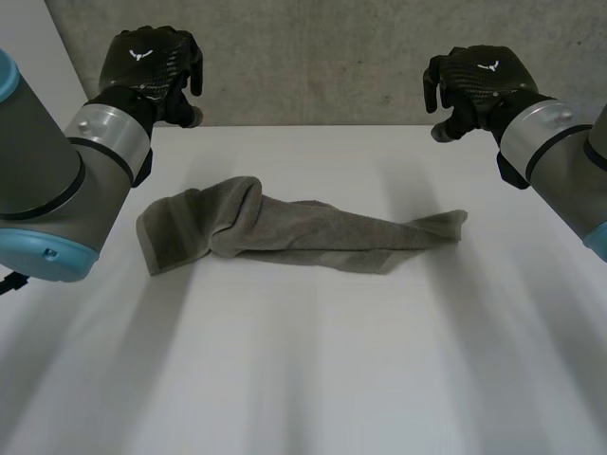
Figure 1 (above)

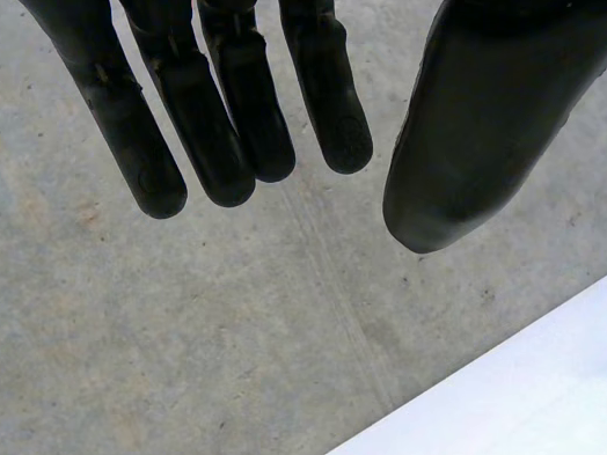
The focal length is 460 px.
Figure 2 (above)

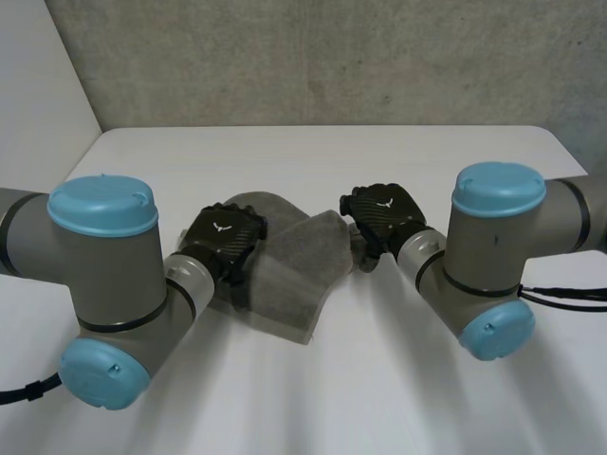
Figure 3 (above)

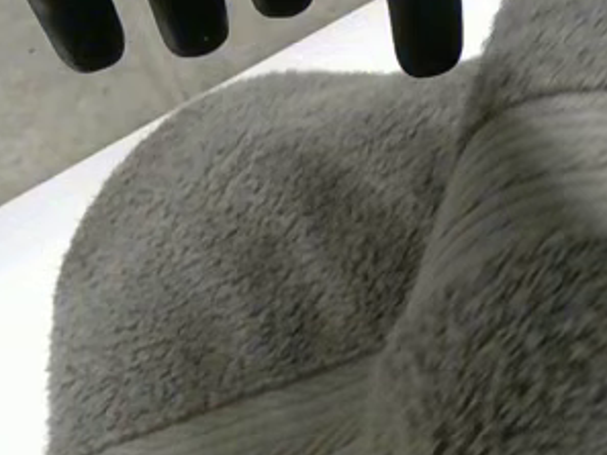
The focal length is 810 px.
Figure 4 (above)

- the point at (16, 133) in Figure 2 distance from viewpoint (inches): 21.1
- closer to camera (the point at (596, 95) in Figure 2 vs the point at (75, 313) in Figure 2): point at (75, 313) in Figure 2
